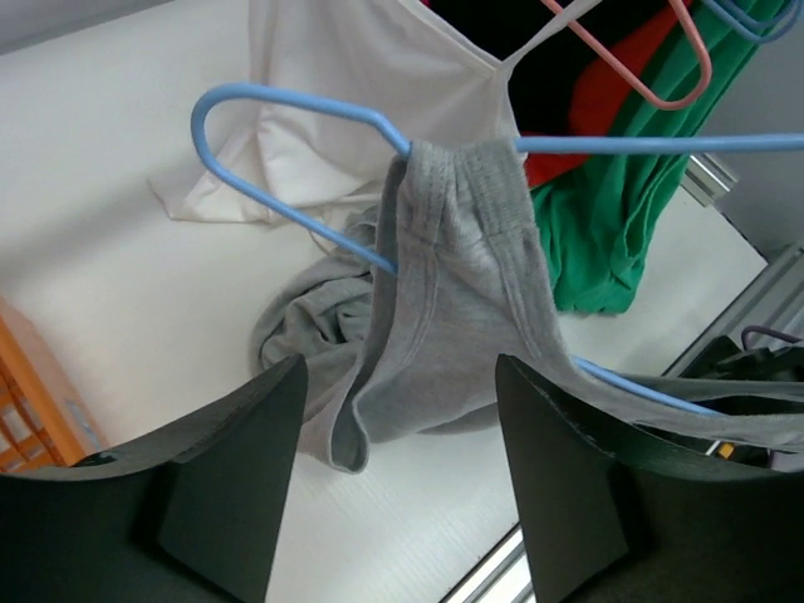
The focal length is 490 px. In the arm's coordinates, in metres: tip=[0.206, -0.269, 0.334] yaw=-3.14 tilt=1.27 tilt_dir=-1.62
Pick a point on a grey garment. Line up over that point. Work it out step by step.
Grey garment: pixel (470, 298)
Going straight down, the gripper lands at: (338, 457)
Gap right in the image ≈ 0.024 m
Gap up in the image ≈ 0.024 m
Image right, in the arm's axes = (cos(yaw), sin(yaw)) = (cos(-3.14), sin(-3.14)) = (-1.000, -0.002)
Image up, in the arm's axes = (-sin(yaw), cos(yaw)) = (0.002, -1.000)
Move = gap right · image right + gap up · image up = 0.024 · (-1.000, -0.002) + 0.024 · (0.002, -1.000) = (-0.024, -0.024) m
Goal = tip + move = (0.206, -0.269) + (-0.024, -0.024) = (0.182, -0.293) m
Distance to move = √((-0.024)² + (-0.024)²) = 0.034 m
Lined up before the move (within 0.02 m)? 0.034 ≥ 0.02, so no
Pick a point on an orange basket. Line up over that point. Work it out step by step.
Orange basket: pixel (48, 427)
Going straight down, the gripper lands at: (338, 457)
Gap right in the image ≈ -0.166 m
Gap up in the image ≈ -0.002 m
Image right, in the arm's axes = (cos(yaw), sin(yaw)) = (cos(-3.14), sin(-3.14)) = (-1.000, -0.002)
Image up, in the arm's axes = (-sin(yaw), cos(yaw)) = (0.002, -1.000)
Move = gap right · image right + gap up · image up = -0.166 · (-1.000, -0.002) + (-0.002) · (0.002, -1.000) = (0.166, 0.002) m
Goal = tip + move = (0.206, -0.269) + (0.166, 0.002) = (0.372, -0.267) m
Distance to move = √(0.166² + 0.002²) = 0.166 m
Lined up before the move (within 0.02 m)? 0.166 ≥ 0.02, so no
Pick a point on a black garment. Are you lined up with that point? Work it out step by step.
Black garment: pixel (500, 25)
Going straight down, the gripper lands at: (338, 457)
Gap right in the image ≈ 0.111 m
Gap up in the image ≈ 0.347 m
Image right, in the arm's axes = (cos(yaw), sin(yaw)) = (cos(-3.14), sin(-3.14)) = (-1.000, -0.002)
Image up, in the arm's axes = (-sin(yaw), cos(yaw)) = (0.002, -1.000)
Move = gap right · image right + gap up · image up = 0.111 · (-1.000, -0.002) + 0.347 · (0.002, -1.000) = (-0.110, -0.347) m
Goal = tip + move = (0.206, -0.269) + (-0.110, -0.347) = (0.096, -0.616) m
Distance to move = √((-0.110)² + (-0.347)²) = 0.364 m
Lined up (within 0.02 m)? 0.364 ≥ 0.02, so no
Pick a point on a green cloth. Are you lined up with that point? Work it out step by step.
Green cloth: pixel (598, 210)
Going straight down, the gripper lands at: (338, 457)
Gap right in the image ≈ 0.233 m
Gap up in the image ≈ 0.228 m
Image right, in the arm's axes = (cos(yaw), sin(yaw)) = (cos(-3.14), sin(-3.14)) = (-1.000, -0.002)
Image up, in the arm's axes = (-sin(yaw), cos(yaw)) = (0.002, -1.000)
Move = gap right · image right + gap up · image up = 0.233 · (-1.000, -0.002) + 0.228 · (0.002, -1.000) = (-0.233, -0.228) m
Goal = tip + move = (0.206, -0.269) + (-0.233, -0.228) = (-0.027, -0.497) m
Distance to move = √((-0.233)² + (-0.228)²) = 0.326 m
Lined up (within 0.02 m)? 0.326 ≥ 0.02, so no
